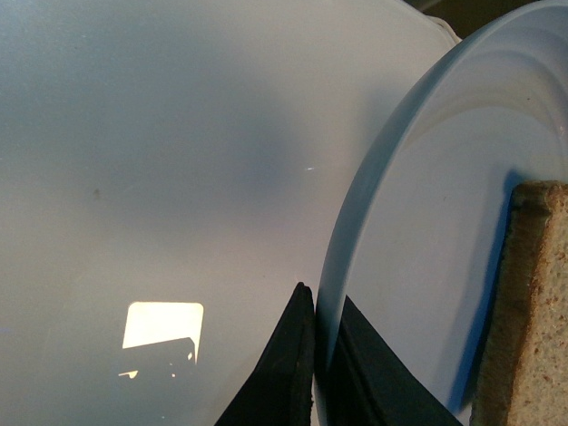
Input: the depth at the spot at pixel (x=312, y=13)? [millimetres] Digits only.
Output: 452
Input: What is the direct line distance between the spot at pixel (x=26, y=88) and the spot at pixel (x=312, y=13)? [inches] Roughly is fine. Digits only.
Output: 13
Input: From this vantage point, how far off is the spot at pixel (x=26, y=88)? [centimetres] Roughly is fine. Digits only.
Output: 29
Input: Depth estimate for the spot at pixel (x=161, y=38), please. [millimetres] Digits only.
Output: 348
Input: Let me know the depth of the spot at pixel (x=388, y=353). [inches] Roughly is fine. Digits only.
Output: 3
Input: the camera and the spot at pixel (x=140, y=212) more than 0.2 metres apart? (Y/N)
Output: Y
